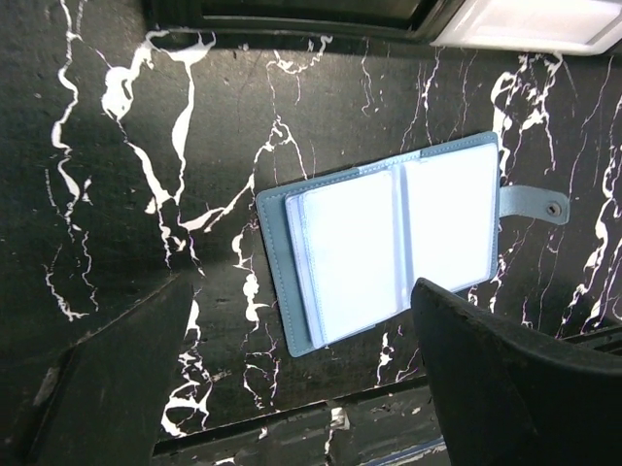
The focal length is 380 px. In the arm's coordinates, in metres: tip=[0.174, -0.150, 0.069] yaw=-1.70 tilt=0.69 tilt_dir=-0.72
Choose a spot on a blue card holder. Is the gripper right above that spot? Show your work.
Blue card holder: pixel (353, 235)
Going straight down, the gripper lands at: (256, 241)
Gap right in the image ≈ 0.056 m
Gap up in the image ≈ -0.002 m
Image right, in the arm's axes = (cos(yaw), sin(yaw)) = (cos(-1.70), sin(-1.70)) = (-0.129, -0.992)
Image up, in the arm's axes = (-sin(yaw), cos(yaw)) = (0.992, -0.129)
Move = gap right · image right + gap up · image up = 0.056 · (-0.129, -0.992) + (-0.002) · (0.992, -0.129) = (-0.009, -0.055) m
New position = tip + move = (0.174, -0.150) + (-0.009, -0.055) = (0.165, -0.205) m
Distance to move = √((-0.009)² + (-0.055)²) = 0.056 m
Lined up (within 0.02 m)? 0.056 ≥ 0.02, so no
